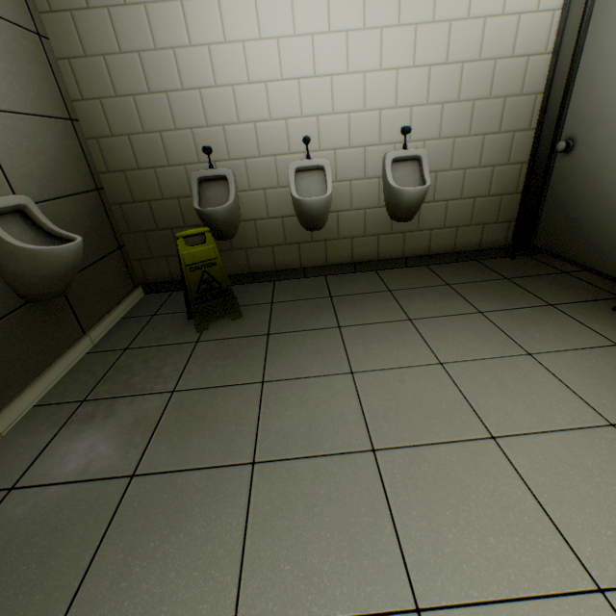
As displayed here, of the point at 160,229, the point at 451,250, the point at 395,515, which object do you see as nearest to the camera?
the point at 395,515

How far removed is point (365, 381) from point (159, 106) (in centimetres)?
252

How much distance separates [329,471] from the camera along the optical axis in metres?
1.21

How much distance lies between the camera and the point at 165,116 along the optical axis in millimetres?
2387

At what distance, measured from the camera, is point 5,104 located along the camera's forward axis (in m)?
1.76

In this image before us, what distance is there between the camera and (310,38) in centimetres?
222

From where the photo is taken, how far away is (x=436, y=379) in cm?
161

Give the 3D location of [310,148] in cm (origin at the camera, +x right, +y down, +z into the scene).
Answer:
(2, -131, 254)

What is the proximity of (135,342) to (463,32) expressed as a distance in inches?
129

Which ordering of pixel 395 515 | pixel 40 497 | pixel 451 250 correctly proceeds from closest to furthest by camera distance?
pixel 395 515 < pixel 40 497 < pixel 451 250

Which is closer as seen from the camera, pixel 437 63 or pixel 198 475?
pixel 198 475

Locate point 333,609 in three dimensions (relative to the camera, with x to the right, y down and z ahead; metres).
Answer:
(0.07, 0.83, 0.85)

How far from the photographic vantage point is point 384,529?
1.01 meters

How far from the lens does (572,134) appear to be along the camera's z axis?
87.1 inches

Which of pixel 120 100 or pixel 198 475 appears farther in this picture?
pixel 120 100

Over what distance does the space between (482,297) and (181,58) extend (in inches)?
112

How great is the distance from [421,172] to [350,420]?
86.3 inches

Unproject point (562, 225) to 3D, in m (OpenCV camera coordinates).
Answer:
(1.96, -0.63, 2.37)

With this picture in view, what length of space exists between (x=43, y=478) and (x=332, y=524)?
122cm

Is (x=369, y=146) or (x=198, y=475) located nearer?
(x=198, y=475)

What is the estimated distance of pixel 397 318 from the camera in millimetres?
2203

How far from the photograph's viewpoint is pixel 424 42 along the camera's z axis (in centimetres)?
226

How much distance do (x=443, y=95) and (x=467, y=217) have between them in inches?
40.3
